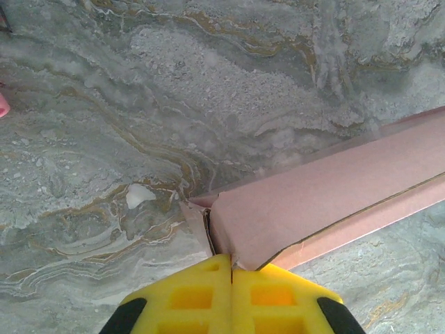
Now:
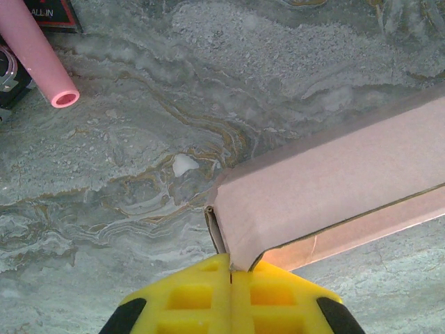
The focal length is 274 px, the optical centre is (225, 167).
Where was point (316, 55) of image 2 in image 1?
[267, 98]
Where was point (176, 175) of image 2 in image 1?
[129, 206]
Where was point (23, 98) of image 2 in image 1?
out of view
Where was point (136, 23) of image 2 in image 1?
[87, 36]
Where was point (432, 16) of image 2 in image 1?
[345, 81]
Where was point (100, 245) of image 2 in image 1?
[23, 297]
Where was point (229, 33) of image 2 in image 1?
[190, 66]
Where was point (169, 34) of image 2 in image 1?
[127, 55]
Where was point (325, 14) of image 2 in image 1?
[274, 64]
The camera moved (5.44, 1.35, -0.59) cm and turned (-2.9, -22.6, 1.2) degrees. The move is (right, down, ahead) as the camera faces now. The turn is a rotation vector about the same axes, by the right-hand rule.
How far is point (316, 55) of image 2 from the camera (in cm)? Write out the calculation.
In image 1: (267, 98)
Lens distortion: small
With the camera's turn undone = (267, 98) rotated by (2.9, 22.6, -1.2) degrees = (391, 68)
Disparity in x = 391 - 316 = 75 px
Pixels from centre = 391 - 225 = 166 px
Depth = (focal length * move right - pixels from centre * move ahead) / disparity = (274 * 5.44 - 166 * (-0.59)) / 75 = (1490.56 - (-97.94)) / 75 = 1588.5 / 75 = 21.2 cm
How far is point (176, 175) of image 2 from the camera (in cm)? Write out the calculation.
In image 1: (129, 206)
Lens distortion: small
With the camera's turn undone = (129, 206) rotated by (2.9, 22.6, -1.2) degrees = (242, 191)
Disparity in x = 242 - 176 = 66 px
Pixels from centre = 242 - 225 = 17 px
Depth = (focal length * move right - pixels from centre * move ahead) / disparity = (274 * 5.44 - 17 * (-0.59)) / 66 = (1490.56 - (-10.03)) / 66 = 1500.59 / 66 = 22.7 cm
